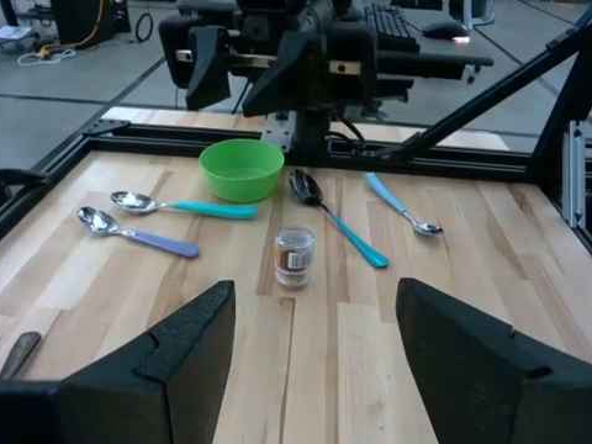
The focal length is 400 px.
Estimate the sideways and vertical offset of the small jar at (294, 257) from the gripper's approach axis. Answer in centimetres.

The in-plane displacement from the gripper axis to the small jar at (294, 257) amounts to 0.2 centimetres right and 11.1 centimetres down.

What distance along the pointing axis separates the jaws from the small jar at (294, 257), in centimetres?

The small jar at (294, 257) lies ahead of the gripper tips, along the gripper axis, by 27.1 centimetres.

